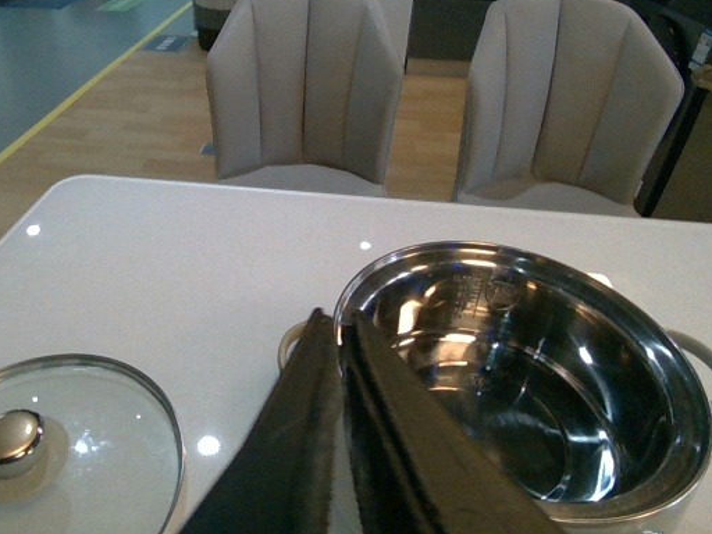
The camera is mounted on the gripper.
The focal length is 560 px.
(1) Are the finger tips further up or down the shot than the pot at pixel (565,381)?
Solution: up
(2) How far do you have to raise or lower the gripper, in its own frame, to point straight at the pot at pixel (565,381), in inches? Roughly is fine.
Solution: 11 in down
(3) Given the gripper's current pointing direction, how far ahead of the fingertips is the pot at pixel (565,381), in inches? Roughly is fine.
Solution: 9 in
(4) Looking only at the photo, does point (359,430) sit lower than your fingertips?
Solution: yes
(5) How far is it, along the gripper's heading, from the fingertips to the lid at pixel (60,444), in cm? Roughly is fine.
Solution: 20 cm
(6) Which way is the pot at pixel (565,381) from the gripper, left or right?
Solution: right
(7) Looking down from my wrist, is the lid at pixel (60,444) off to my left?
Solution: yes
